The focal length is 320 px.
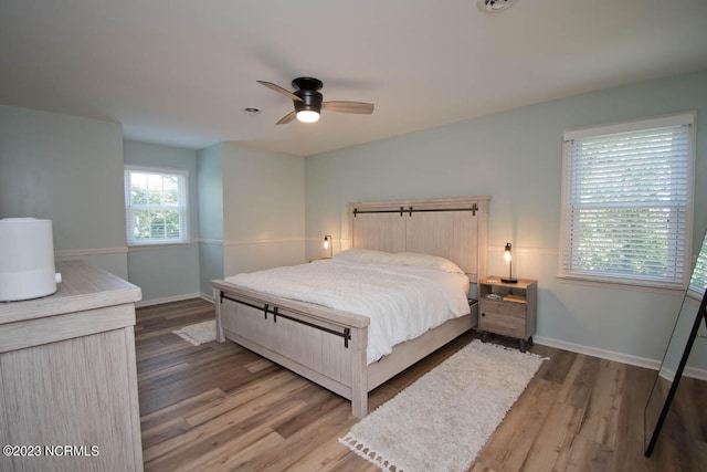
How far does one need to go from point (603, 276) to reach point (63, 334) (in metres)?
3.95

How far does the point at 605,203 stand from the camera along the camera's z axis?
122 inches

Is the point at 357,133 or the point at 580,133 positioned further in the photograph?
the point at 357,133

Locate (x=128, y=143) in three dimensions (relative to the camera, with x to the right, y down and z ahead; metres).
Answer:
(-3.40, -1.40, 4.91)

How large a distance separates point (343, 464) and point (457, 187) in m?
3.27

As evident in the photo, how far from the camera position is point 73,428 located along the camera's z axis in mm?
1022

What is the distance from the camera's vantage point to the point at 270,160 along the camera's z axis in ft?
18.6

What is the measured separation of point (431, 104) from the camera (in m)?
3.43

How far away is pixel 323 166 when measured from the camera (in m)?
5.86

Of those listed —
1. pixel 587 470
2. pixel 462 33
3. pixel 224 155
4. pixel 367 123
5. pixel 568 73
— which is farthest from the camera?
pixel 224 155

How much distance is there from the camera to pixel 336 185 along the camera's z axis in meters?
5.63

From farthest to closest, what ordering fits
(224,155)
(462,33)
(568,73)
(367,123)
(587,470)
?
(224,155) > (367,123) > (568,73) > (462,33) > (587,470)

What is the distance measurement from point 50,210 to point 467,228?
4927mm

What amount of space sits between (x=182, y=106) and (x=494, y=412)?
13.2 feet

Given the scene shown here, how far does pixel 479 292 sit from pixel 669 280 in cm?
158

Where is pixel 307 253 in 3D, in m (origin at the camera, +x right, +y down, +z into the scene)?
(-0.89, 0.34, 6.27)

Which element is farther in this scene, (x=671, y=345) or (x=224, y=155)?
(x=224, y=155)

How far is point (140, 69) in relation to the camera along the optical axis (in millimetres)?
2621

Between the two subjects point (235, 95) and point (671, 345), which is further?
point (235, 95)

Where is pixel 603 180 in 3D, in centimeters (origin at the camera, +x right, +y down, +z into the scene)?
(241, -53, 312)

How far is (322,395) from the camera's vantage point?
257cm

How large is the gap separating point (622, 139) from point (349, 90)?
2.58m

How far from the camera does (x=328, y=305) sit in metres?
2.52
